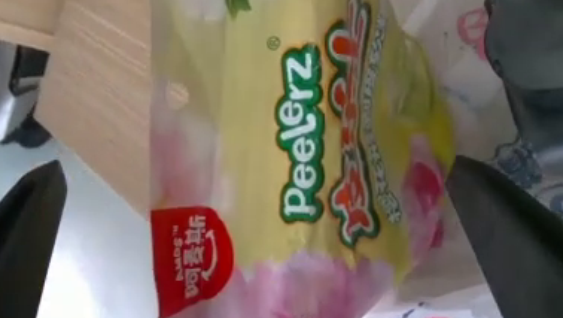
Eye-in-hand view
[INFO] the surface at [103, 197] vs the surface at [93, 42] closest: the surface at [93, 42]
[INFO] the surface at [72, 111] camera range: 0.450 metres
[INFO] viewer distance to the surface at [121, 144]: 0.398 metres
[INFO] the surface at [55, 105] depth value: 0.470 metres
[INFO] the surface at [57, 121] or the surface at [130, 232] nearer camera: the surface at [57, 121]
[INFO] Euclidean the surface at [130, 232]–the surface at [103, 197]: 0.166 metres
